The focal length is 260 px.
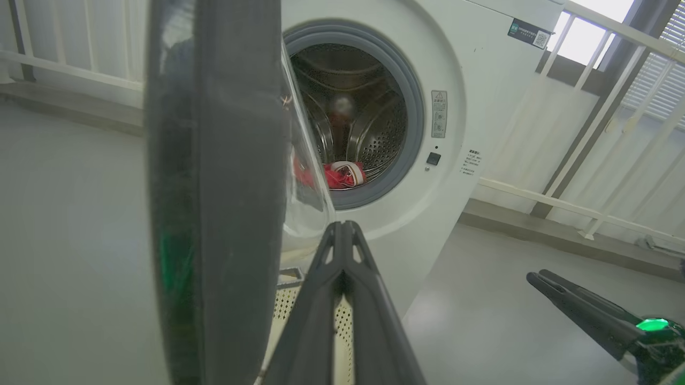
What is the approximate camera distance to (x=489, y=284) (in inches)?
40.33

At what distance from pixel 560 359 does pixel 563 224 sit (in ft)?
3.91

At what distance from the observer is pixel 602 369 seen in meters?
0.77

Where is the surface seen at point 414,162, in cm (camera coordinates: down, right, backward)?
(-8.6, 13.9, -51.1)

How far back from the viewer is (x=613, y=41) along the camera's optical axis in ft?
3.83

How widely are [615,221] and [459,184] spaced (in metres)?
1.73

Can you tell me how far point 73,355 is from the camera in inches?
18.28

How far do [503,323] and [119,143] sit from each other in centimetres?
179.6

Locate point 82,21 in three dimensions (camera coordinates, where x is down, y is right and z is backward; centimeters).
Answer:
(-83.6, -117.1, -107.6)

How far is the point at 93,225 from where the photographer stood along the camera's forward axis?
29.66 inches

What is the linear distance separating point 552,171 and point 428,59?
1495 mm

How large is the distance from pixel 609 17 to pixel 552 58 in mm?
270

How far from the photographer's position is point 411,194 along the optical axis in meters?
0.54

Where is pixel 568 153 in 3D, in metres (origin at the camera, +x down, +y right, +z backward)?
(-0.301, 1.257, -1.421)

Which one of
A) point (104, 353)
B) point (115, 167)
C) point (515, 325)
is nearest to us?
point (104, 353)

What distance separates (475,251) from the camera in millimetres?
1220

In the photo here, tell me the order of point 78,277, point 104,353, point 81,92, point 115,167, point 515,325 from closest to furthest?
1. point 104,353
2. point 78,277
3. point 515,325
4. point 115,167
5. point 81,92

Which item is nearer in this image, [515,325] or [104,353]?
[104,353]

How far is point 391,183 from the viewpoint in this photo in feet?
1.73

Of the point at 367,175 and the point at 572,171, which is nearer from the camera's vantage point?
the point at 367,175

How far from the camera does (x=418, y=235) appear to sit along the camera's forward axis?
561 mm

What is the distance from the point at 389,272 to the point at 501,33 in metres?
0.49
